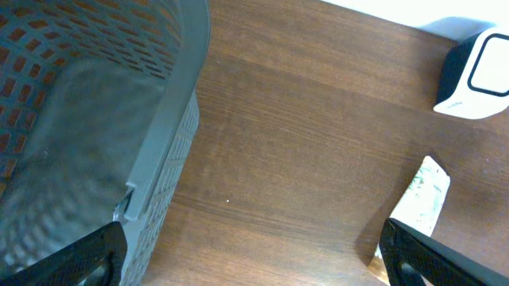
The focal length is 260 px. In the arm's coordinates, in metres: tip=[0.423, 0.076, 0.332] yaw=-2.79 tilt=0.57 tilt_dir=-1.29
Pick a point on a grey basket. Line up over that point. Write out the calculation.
Grey basket: pixel (103, 56)
Spot straight below the gripper: (245, 186)
Gap right in the image ≈ -0.224 m
Gap up in the image ≈ 0.200 m
Image right, in the arm's axes = (cos(yaw), sin(yaw)) = (cos(-2.79), sin(-2.79)) = (-0.939, -0.344)
Image up, in the arm's axes = (-sin(yaw), cos(yaw)) = (0.344, -0.939)
Move = gap right · image right + gap up · image up = -0.224 · (-0.939, -0.344) + 0.200 · (0.344, -0.939) = (0.279, -0.111) m
New position = tip + move = (0.423, 0.076) + (0.279, -0.111) = (0.702, -0.035) m
Distance to move = √(0.279² + (-0.111)²) = 0.300 m
Lined up before moving (within 0.02 m)? 0.300 ≥ 0.02, so no
